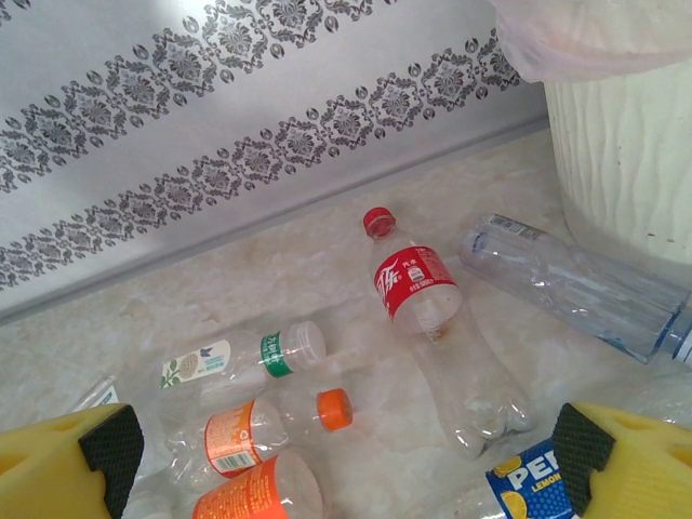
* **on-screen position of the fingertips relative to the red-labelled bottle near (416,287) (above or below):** below
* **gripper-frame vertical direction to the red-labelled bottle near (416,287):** down
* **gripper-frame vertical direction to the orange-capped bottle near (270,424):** down
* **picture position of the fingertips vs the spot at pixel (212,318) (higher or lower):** lower
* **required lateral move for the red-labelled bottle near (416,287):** right
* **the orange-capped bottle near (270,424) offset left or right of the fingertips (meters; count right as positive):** -0.060
